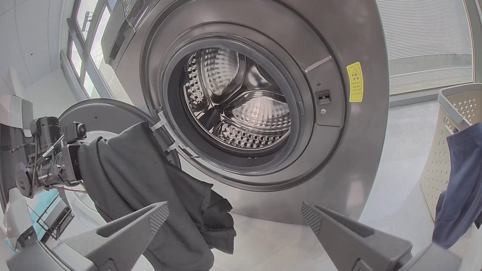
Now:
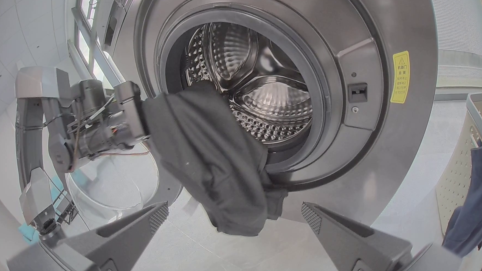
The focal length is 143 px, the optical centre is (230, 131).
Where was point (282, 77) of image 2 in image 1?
[267, 92]
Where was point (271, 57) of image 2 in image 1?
[257, 74]
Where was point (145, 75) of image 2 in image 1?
[147, 87]
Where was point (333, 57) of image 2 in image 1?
[302, 72]
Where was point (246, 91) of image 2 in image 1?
[236, 105]
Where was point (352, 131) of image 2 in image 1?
[323, 129]
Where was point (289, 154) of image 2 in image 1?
[273, 157]
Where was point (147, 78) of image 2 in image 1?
[148, 91]
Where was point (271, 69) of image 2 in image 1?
[257, 84]
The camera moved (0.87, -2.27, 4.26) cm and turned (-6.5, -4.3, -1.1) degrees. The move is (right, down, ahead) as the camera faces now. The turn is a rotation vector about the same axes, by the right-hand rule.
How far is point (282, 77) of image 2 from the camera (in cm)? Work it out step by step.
In image 1: (267, 92)
Lens distortion: small
Without the rotation = (267, 92) rotated by (6.5, 4.3, 1.1) degrees = (281, 74)
Parallax in y = 74 − 77 = -3 px, too small to triangulate
Depth ≈ 43.5 cm
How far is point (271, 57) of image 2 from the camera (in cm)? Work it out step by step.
In image 1: (257, 74)
Lens distortion: too large to triangulate
Depth ≈ 39.9 cm
